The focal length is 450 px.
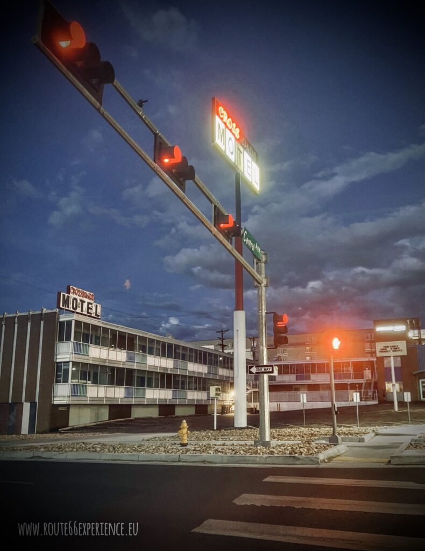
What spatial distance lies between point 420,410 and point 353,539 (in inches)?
1371

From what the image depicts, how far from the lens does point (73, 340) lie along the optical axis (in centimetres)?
3359

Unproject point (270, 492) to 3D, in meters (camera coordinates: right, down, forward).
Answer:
(1.00, 3.72, 7.80)

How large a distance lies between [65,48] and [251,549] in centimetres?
598

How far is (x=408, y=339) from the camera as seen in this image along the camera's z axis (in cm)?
5672

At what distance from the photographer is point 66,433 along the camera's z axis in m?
28.6

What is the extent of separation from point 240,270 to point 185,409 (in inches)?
1211

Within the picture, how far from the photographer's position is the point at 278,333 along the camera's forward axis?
13.9 meters

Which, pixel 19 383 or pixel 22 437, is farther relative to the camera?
pixel 19 383

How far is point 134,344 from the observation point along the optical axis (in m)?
42.3

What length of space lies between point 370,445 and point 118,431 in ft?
57.9

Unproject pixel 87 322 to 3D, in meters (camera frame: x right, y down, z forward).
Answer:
(-9.74, 3.62, 35.34)

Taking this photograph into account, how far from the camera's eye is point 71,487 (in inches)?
350

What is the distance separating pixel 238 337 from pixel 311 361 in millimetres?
54399

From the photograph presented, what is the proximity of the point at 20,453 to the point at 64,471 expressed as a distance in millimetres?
5160

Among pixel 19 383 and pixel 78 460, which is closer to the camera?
pixel 78 460

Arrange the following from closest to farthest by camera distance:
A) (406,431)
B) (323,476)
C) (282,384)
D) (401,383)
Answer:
1. (323,476)
2. (406,431)
3. (401,383)
4. (282,384)

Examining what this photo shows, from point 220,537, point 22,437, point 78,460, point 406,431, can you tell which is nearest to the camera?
point 220,537

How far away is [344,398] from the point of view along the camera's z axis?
56.8 meters

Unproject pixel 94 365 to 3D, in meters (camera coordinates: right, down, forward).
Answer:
(-9.39, 7.17, 36.09)

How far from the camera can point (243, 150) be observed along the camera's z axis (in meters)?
17.0

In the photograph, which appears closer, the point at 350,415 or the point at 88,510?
the point at 88,510

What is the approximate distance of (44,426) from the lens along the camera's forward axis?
3269 cm
